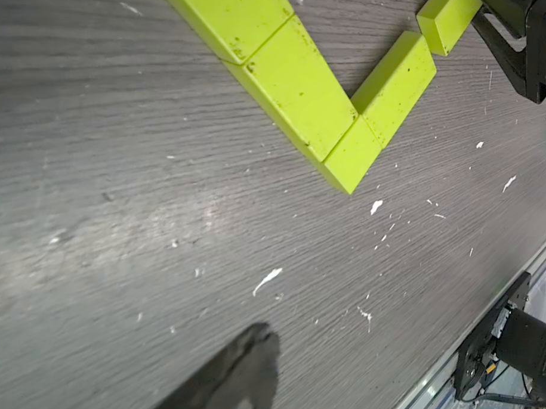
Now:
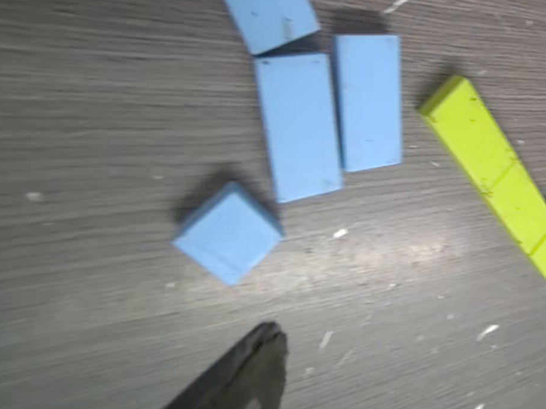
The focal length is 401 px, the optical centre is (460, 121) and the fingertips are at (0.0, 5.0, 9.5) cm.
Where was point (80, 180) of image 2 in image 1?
out of view
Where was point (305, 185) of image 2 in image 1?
out of view
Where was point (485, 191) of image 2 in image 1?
[240, 60]
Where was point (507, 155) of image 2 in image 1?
[277, 4]
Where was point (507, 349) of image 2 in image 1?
[299, 296]
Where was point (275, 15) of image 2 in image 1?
out of view
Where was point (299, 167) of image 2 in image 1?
out of view
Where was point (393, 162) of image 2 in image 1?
out of view
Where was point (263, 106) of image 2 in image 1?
out of view
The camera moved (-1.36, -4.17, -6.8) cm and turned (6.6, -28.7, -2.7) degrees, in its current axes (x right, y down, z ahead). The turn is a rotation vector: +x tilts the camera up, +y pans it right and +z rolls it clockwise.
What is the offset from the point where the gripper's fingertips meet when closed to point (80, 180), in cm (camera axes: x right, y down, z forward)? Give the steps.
Same point in image 1: out of view, so can't triangulate
Estimated depth ≈ 15.3 cm
Right of the camera ≈ -14.6 cm
Down from the camera ≈ 2.1 cm
Offset = (right, down, depth) − fingertips = (-14.6, 2.1, 15.3) − (0.0, 5.0, 9.5) = (-14.6, -2.9, 5.8) cm
Between the fingers? no
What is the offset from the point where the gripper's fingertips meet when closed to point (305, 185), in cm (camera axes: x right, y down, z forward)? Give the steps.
Same point in image 1: out of view, so can't triangulate
Estimated depth ≈ 18.5 cm
Right of the camera ≈ -7.2 cm
Down from the camera ≈ 2.8 cm
Offset = (right, down, depth) − fingertips = (-7.2, 2.8, 18.5) − (0.0, 5.0, 9.5) = (-7.2, -2.2, 9.0) cm
Between the fingers? no
